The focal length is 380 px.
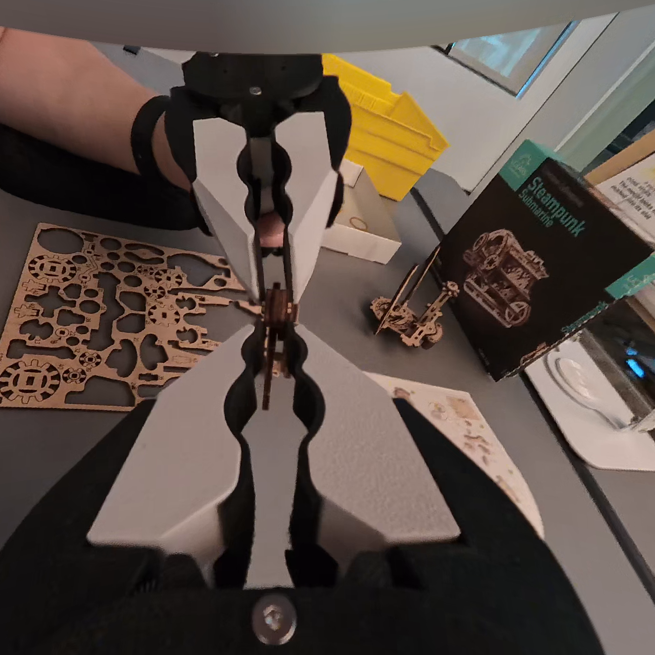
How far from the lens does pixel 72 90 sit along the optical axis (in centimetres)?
28.3

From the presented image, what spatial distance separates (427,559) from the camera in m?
0.061

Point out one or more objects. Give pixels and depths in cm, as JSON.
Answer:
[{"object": "dark product box", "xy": [544, 269], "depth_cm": 40.3}, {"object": "punched-out wooden sheet", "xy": [84, 322], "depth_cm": 23.6}, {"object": "half-built wooden model", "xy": [408, 317], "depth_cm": 40.4}]

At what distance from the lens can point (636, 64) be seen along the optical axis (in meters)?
2.807

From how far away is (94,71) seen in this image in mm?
287

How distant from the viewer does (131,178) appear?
13.12 inches

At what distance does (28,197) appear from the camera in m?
0.284

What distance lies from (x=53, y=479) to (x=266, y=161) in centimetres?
20.8

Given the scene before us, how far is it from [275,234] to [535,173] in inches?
12.48

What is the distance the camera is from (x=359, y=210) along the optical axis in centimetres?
56.2

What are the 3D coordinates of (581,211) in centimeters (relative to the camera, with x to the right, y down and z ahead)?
(22.1, -10.1, 38.3)

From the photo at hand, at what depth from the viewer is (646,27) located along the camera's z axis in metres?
2.770

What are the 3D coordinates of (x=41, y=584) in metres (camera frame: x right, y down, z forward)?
(-0.044, 0.040, 0.049)
